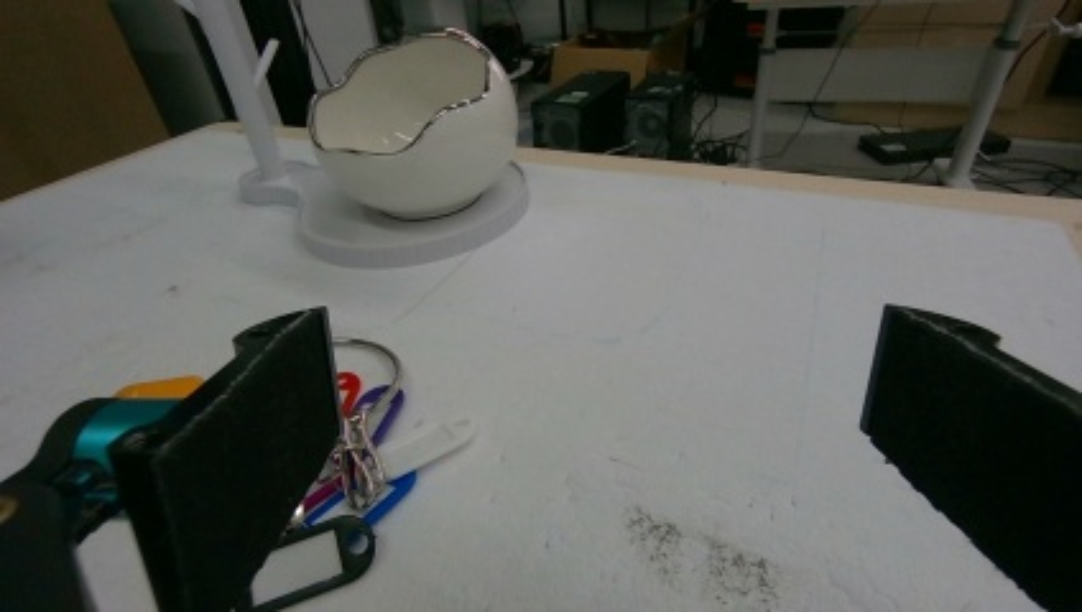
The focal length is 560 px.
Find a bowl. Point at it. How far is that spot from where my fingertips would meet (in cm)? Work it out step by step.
Where the fingertips would meet: pixel (584, 337), depth: about 11.2 cm
Bowl: pixel (429, 141), depth: about 31.4 cm
Ahead = object depth - fingertip depth = 31.4 - 11.2 = 20.2 cm
Right of the fingertips: about -7.1 cm
Down from the fingertips: about -9.9 cm
Distance = sqrt(ahead^2 + right^2 + down^2) = sqrt(20.2^2 + (-7.1)^2 + (-9.9)^2) = 23.6 cm
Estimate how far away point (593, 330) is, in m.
0.282
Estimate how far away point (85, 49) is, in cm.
152.4
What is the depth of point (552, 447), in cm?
22.3
